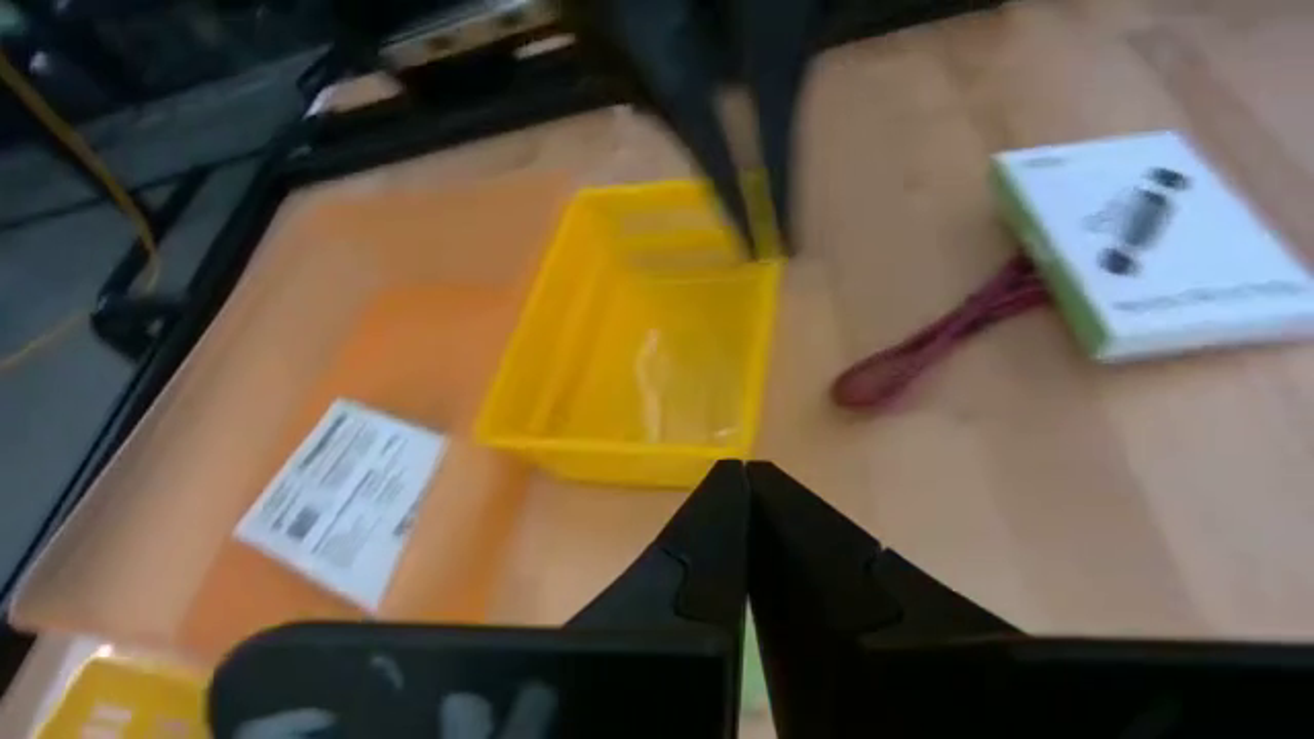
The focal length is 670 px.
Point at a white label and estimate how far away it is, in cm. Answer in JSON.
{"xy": [331, 516], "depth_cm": 31.1}
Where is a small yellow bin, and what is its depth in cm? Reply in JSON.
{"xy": [623, 403], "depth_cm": 32.1}
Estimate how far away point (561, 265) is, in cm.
32.4
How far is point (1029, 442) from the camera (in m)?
0.258
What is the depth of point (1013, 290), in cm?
29.1
